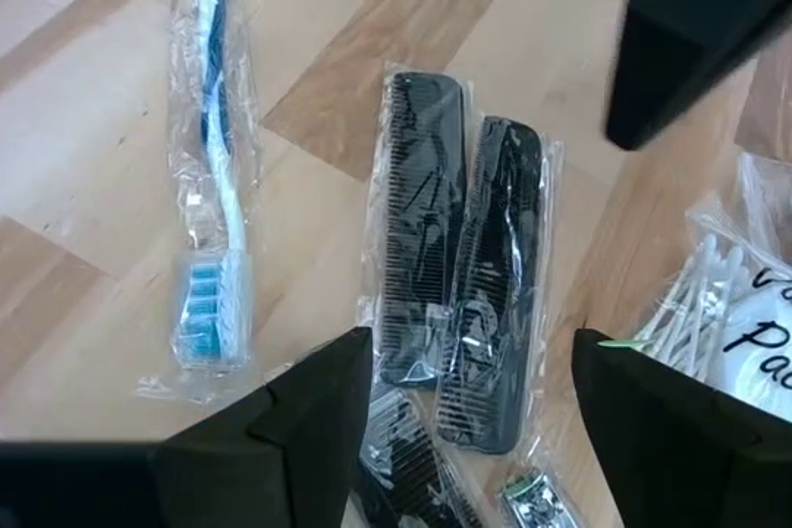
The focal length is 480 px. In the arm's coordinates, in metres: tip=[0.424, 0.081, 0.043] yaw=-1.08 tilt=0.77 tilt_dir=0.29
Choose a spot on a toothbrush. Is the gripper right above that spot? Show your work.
Toothbrush: at (211, 338)
Where the gripper would land: (428, 381)
Error right in the image ~ -0.070 m
Error up in the image ~ 0.010 m
Image right, in the arm's axes = (cos(yaw), sin(yaw)) = (cos(-1.08), sin(-1.08)) = (0.471, -0.882)
Image up, in the arm's axes = (-sin(yaw), cos(yaw)) = (0.882, 0.471)
Move = error right * image right + error up * image up = -0.070 * (0.471, -0.882) + 0.010 * (0.882, 0.471) = (-0.024, 0.066) m
New position = tip + move = (0.424, 0.081) + (-0.024, 0.066) = (0.400, 0.147) m
Distance to move = sqrt((-0.024)**2 + 0.066**2) = 0.070 m
Lined up (within 0.02 m)? 0.070 >= 0.02, so no
